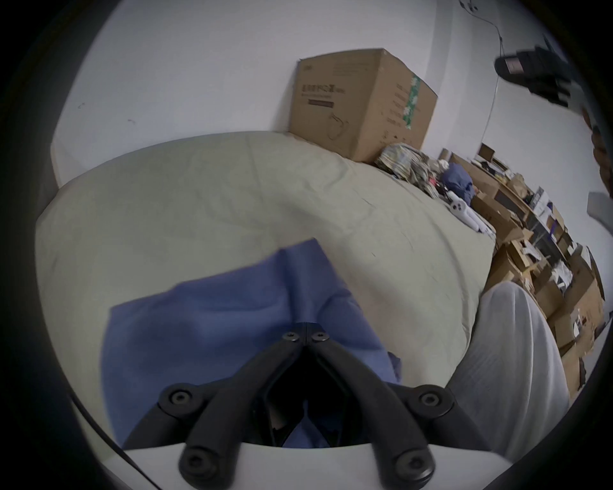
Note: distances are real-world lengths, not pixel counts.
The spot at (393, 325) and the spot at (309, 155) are 55.3 cm apart.
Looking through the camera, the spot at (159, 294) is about 15.2 cm away.
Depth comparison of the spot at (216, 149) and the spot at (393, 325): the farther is the spot at (216, 149).
